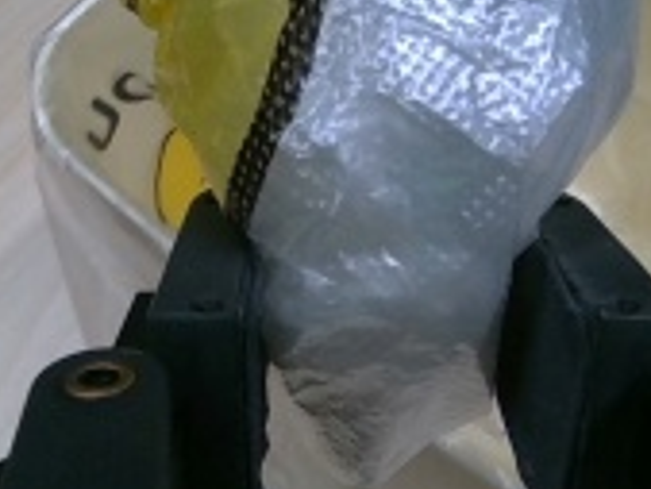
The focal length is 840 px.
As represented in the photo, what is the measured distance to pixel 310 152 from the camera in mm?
83

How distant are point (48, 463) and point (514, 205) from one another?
0.051 m

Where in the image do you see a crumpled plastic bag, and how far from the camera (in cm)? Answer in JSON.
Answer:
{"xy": [402, 36], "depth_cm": 8.2}

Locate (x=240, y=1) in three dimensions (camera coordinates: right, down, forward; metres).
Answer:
(-0.009, -0.024, 0.082)

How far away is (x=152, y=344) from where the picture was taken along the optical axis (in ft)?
0.253

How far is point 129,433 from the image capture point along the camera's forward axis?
0.065 meters

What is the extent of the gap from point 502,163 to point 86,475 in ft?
0.162

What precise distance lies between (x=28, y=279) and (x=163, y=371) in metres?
0.250

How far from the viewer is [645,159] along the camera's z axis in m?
0.274

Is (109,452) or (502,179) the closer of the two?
(109,452)

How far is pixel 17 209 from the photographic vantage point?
0.316 meters

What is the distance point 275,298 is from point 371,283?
0.034ft

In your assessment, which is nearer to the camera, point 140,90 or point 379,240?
point 379,240

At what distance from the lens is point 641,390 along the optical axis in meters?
0.077

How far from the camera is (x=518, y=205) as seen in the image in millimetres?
87

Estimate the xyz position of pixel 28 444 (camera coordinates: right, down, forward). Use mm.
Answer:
(-23, 15, 64)

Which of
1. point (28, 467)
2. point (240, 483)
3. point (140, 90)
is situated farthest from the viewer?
point (140, 90)

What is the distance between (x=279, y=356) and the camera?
3.54 inches
